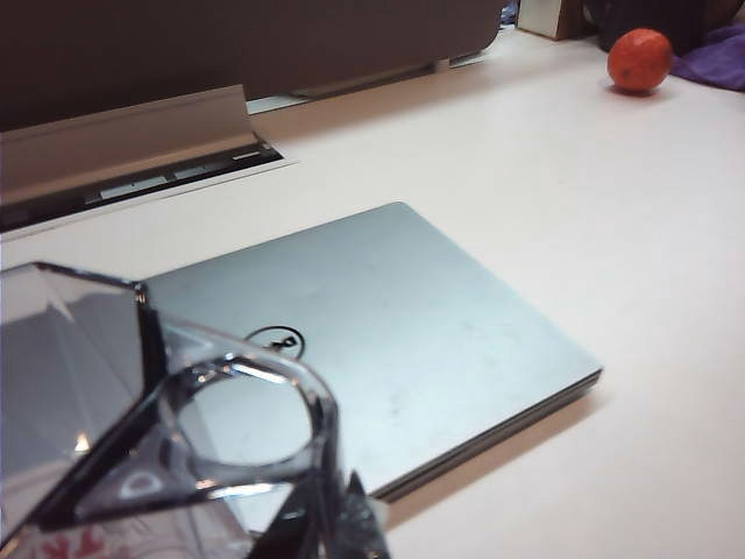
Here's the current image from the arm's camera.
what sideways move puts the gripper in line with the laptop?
1.6 inches right.
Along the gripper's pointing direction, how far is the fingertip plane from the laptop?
Approx. 7.1 inches.
